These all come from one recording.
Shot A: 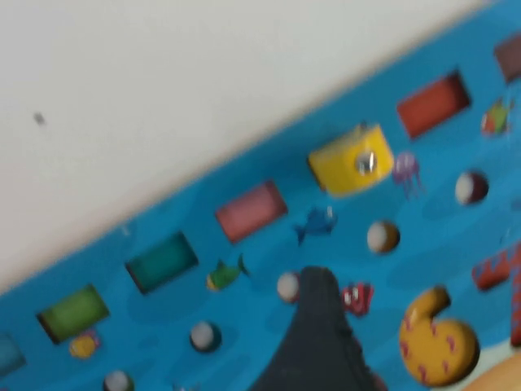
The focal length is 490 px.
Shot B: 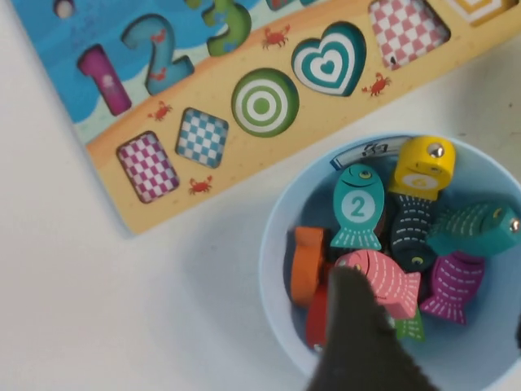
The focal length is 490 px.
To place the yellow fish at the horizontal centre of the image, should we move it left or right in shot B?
left
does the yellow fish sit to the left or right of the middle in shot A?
left
